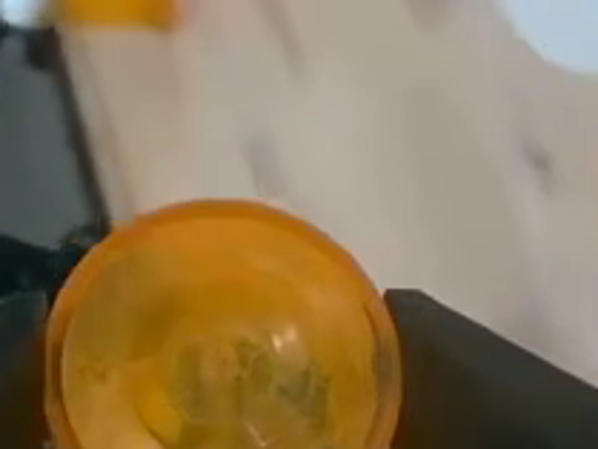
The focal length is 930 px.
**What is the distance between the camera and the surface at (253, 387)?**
9.0 cm

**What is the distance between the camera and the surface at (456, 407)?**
8.8 cm

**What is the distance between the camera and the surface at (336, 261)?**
9.5 cm

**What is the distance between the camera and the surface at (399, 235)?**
26.6 cm

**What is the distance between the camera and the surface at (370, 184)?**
27.5 cm

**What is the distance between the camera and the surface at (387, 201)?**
27.0 cm

